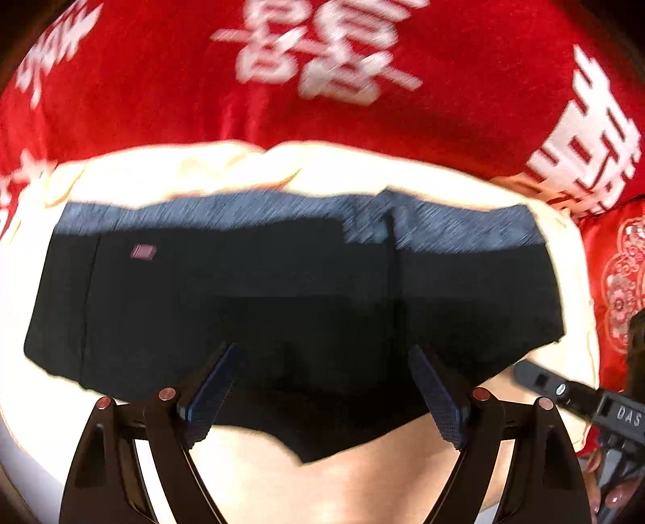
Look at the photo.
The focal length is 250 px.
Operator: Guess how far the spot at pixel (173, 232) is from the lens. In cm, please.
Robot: 18.9cm
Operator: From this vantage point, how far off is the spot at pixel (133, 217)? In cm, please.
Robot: 18.2cm
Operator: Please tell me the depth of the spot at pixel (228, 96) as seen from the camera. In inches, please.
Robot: 7.4in
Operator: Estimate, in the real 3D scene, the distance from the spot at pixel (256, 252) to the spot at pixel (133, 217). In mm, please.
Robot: 134mm
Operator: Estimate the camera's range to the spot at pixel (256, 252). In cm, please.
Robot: 19.2cm
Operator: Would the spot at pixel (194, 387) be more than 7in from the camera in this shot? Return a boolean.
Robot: false
